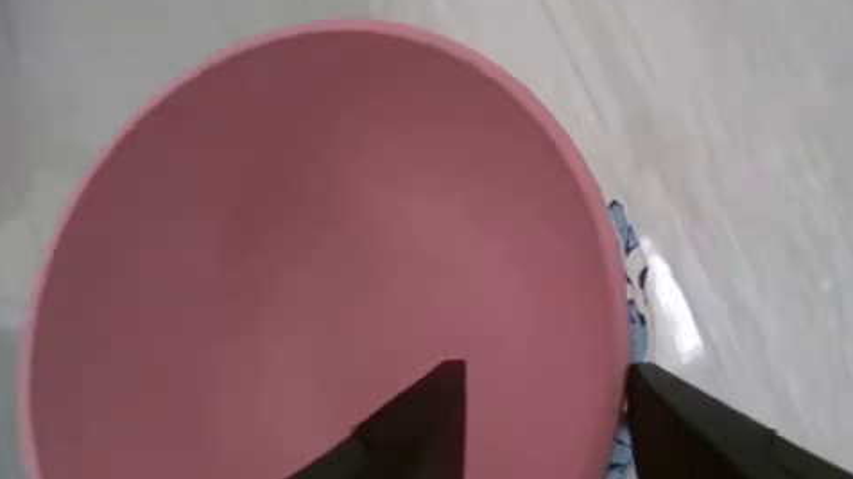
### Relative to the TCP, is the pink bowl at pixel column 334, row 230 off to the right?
Nope.

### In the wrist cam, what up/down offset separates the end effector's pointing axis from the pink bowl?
Up: 0.009 m.

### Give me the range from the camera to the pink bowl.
0.183 m.

